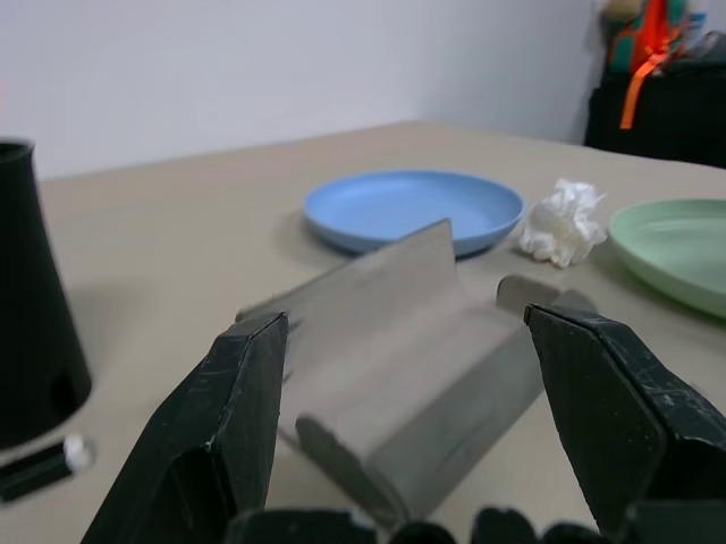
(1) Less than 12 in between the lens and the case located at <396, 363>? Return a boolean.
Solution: true
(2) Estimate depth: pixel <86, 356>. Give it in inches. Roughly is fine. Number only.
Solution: 10
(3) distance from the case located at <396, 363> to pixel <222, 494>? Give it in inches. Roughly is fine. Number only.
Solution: 7
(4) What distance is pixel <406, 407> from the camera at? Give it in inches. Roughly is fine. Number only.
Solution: 8
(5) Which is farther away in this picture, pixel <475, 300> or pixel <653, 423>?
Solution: pixel <475, 300>
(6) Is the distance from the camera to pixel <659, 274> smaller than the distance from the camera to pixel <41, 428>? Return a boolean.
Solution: false
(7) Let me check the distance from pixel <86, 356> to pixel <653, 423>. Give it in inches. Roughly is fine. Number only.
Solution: 11
